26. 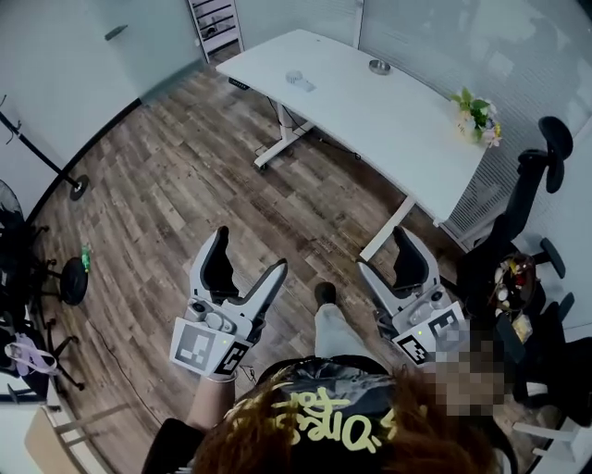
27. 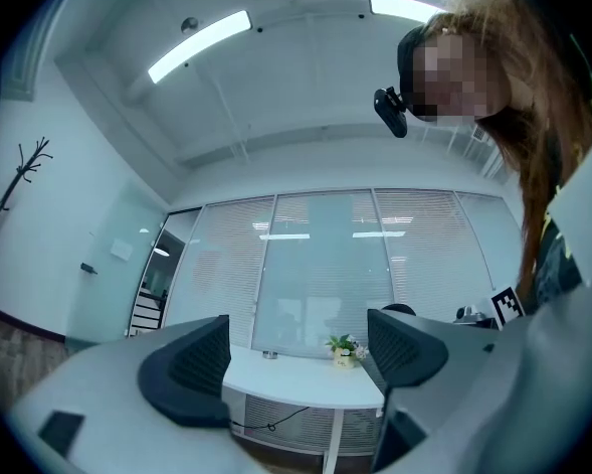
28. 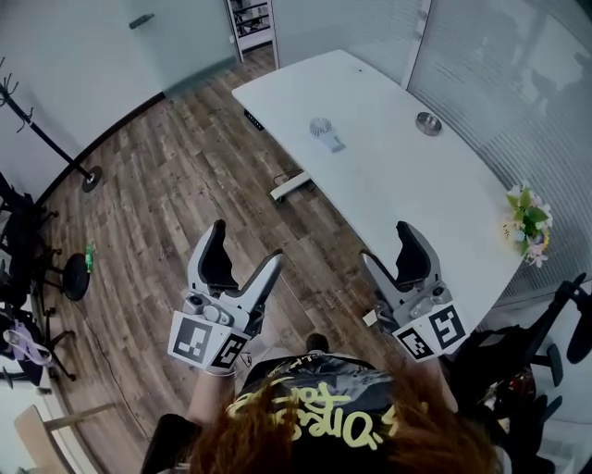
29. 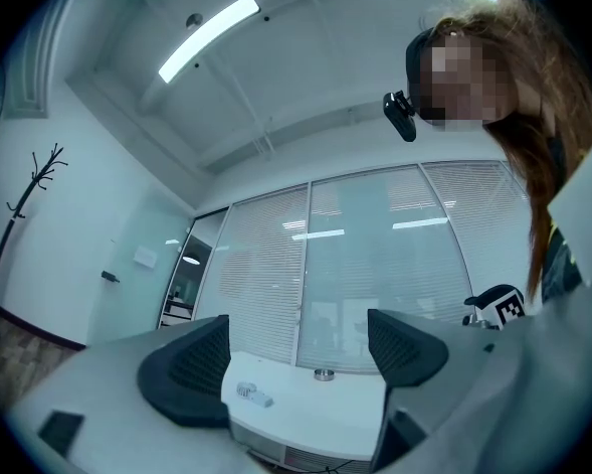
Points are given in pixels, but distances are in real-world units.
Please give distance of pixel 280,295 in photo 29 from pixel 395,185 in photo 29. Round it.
About 1.3 m

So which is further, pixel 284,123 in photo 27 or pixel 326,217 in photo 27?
Pixel 284,123 in photo 27

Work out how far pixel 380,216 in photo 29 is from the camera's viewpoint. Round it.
About 1.0 m

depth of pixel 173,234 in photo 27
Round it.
About 2.3 m

